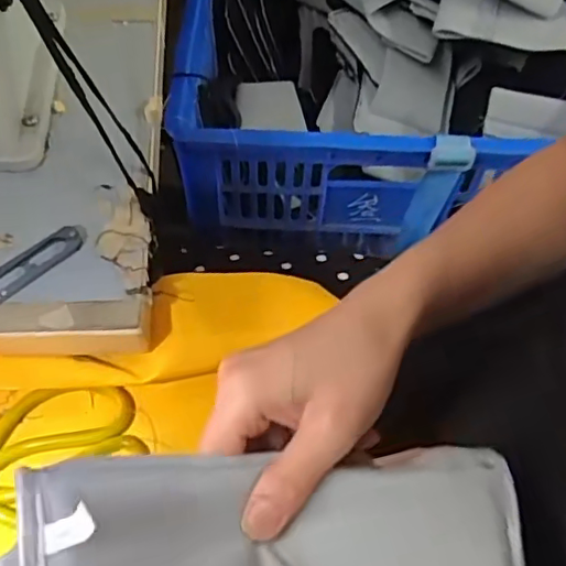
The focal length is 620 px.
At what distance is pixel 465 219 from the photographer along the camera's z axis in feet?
1.291

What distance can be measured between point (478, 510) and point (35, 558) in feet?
0.634

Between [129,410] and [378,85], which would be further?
[378,85]

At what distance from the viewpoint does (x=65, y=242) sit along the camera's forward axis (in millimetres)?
407

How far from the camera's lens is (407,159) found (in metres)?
0.617

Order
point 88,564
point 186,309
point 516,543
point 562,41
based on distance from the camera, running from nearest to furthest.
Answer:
point 88,564 → point 516,543 → point 186,309 → point 562,41

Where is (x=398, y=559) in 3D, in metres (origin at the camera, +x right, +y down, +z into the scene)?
(0.050, 0.123, 0.297)

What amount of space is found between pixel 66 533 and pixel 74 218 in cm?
24.2

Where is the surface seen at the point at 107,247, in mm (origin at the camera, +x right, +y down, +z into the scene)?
(-120, -25, 413)

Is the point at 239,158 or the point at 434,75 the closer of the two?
the point at 239,158

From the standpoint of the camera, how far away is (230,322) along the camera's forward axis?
0.452 metres

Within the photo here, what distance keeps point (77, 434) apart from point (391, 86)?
0.558m

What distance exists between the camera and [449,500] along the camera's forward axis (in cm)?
30.3

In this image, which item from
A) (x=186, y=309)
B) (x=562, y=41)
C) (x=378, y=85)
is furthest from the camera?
(x=378, y=85)

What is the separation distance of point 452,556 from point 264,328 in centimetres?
20.4

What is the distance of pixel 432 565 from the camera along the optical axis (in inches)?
11.67

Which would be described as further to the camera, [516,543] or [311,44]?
[311,44]

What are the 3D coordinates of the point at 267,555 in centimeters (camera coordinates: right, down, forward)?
(-0.8, 12.1, 29.0)

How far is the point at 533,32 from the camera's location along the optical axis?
0.692 metres

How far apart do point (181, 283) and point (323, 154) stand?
0.246 metres

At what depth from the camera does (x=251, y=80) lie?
2.591ft

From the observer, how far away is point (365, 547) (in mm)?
297

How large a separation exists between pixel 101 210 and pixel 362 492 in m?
0.254
